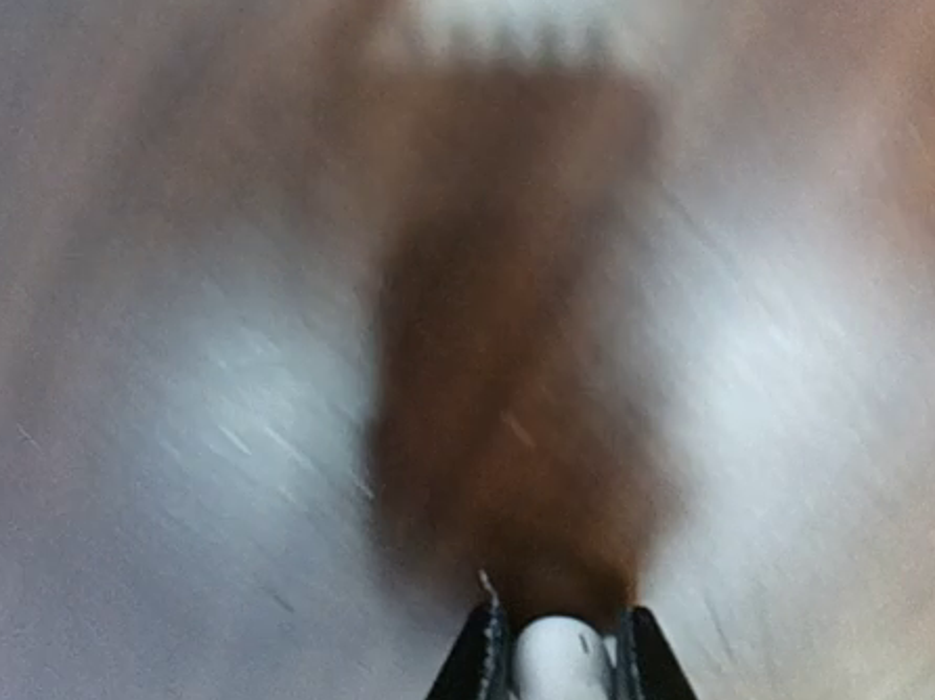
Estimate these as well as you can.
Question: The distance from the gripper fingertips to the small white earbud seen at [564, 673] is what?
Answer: 1.0 centimetres

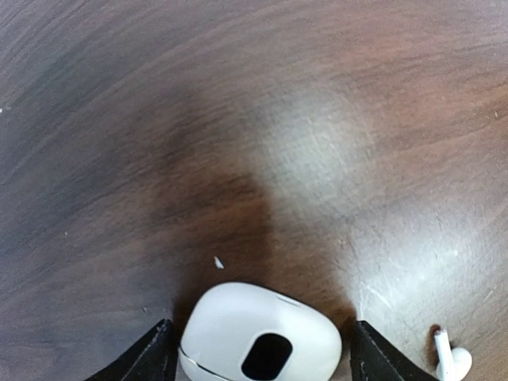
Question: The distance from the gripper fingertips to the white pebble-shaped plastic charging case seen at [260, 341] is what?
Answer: 2.2 centimetres

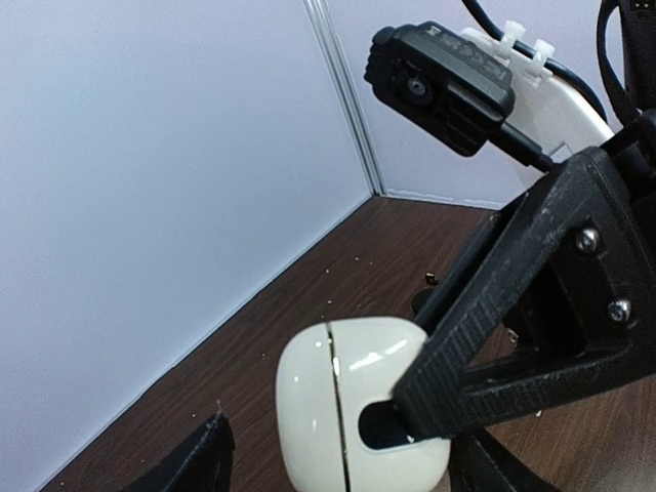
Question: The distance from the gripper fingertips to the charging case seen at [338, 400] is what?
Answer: 2.6 centimetres

